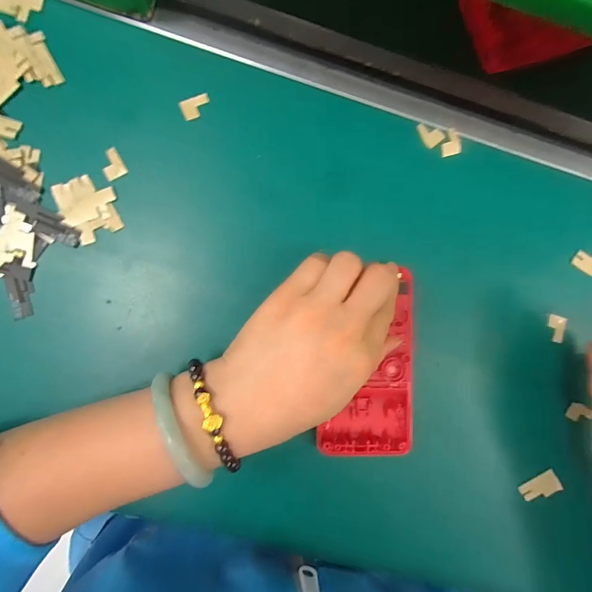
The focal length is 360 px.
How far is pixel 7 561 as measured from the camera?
0.538ft

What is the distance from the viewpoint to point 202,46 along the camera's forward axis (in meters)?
0.238

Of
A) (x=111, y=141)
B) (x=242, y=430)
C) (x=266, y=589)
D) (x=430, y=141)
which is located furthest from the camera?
(x=430, y=141)

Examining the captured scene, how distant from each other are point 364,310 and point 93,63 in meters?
0.228

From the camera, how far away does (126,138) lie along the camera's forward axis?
22.8cm

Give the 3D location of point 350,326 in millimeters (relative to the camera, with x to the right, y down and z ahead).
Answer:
(27, 16, 186)

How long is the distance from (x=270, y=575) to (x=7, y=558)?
0.139 meters

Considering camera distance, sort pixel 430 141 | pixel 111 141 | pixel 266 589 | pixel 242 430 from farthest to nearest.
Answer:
pixel 430 141 > pixel 111 141 > pixel 266 589 > pixel 242 430

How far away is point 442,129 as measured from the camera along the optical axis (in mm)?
253

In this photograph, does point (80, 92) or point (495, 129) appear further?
point (495, 129)

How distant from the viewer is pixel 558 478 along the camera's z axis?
0.260m

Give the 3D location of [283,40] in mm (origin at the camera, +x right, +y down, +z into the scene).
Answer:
(-9, -171, 244)

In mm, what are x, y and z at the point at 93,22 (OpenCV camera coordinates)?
(-128, -173, 227)

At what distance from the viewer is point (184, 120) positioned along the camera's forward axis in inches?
9.25

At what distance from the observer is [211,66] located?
0.239 m

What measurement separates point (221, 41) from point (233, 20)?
0.62 inches

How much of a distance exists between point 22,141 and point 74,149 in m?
0.032

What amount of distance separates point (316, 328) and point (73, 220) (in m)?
0.169

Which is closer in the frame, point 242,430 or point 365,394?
point 242,430

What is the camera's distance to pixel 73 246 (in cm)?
22.3

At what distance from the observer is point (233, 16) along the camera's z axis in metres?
0.240

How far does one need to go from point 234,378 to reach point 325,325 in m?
0.055

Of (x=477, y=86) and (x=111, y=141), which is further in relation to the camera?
(x=477, y=86)
